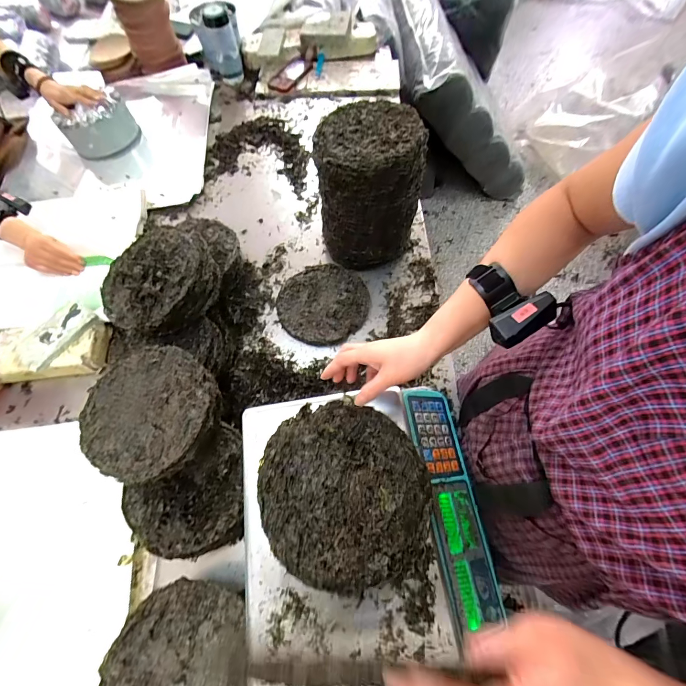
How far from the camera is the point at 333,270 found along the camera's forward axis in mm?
802

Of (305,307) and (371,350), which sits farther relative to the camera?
(305,307)

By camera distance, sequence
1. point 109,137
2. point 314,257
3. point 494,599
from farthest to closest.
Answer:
point 109,137
point 314,257
point 494,599

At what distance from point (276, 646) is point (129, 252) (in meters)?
0.665

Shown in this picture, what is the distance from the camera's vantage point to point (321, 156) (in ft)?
2.016

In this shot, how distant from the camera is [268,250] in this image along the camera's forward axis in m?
0.861

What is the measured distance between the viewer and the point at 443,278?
1.672 metres

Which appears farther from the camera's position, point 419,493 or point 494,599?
point 494,599

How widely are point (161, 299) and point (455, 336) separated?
19.45 inches

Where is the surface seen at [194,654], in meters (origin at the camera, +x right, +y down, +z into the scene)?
(-0.195, 0.409, 0.458)

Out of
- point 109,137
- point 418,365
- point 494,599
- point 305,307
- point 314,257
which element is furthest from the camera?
point 109,137

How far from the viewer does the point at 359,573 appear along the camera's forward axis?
379mm

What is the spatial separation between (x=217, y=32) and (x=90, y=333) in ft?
3.081

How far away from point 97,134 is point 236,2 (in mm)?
1416

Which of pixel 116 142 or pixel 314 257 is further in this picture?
pixel 116 142

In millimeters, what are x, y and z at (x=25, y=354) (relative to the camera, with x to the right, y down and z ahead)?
(-627, 23, 688)

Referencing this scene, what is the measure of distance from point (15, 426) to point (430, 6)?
2.099 m

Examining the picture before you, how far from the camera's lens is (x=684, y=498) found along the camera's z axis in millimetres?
212

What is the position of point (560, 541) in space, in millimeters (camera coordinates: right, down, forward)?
(224, 204, 359)

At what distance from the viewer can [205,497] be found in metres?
0.546

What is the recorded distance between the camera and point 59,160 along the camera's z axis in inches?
46.96

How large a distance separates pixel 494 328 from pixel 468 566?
0.322 meters

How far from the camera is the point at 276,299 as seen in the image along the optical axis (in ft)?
2.586
